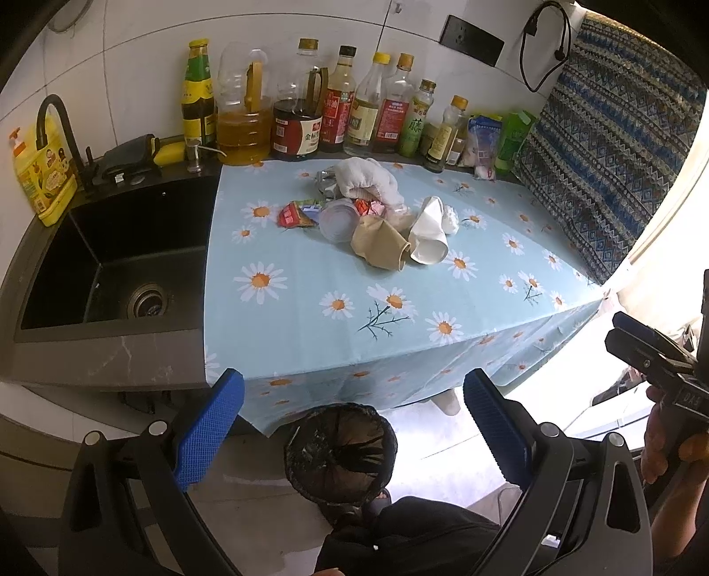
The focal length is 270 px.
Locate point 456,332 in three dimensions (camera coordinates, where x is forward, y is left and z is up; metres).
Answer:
(0.349, -0.135, -0.049)

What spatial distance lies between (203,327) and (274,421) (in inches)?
13.58

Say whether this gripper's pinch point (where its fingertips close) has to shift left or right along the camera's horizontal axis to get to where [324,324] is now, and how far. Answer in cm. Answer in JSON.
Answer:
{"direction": "left", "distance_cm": 3.7}

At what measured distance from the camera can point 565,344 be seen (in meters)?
0.65

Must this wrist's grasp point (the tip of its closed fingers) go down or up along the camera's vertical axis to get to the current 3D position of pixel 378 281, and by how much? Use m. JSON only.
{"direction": "up", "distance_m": 0.055}

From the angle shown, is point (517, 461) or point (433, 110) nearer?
point (517, 461)

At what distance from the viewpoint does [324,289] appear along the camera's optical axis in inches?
13.61

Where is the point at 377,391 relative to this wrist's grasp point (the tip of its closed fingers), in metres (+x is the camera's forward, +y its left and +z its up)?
(0.353, -0.040, -0.142)

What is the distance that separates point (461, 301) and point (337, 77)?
47.6cm

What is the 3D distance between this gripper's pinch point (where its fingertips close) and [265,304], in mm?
216

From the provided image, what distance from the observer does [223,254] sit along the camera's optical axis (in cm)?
34.1

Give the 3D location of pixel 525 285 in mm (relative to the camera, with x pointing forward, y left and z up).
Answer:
(438, -314, 20)

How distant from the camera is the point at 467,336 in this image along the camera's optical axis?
13.76 inches

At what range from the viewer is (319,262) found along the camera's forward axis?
1.207ft

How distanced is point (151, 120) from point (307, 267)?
521 millimetres

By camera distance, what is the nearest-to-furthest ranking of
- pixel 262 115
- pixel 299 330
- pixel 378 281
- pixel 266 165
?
pixel 299 330 → pixel 378 281 → pixel 262 115 → pixel 266 165

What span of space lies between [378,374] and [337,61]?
581mm

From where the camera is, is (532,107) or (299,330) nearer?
(299,330)

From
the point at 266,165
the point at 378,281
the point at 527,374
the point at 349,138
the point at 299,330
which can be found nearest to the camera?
the point at 299,330

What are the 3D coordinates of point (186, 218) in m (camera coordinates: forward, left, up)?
(0.487, 0.361, 0.166)

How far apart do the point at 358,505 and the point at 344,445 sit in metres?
0.20

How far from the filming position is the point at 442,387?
0.67 metres

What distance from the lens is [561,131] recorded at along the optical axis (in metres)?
0.52

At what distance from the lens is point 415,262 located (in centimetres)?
40.4

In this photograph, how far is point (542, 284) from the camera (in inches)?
17.87

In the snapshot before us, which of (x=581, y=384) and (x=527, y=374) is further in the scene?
(x=581, y=384)

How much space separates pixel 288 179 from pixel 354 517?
1.09 meters
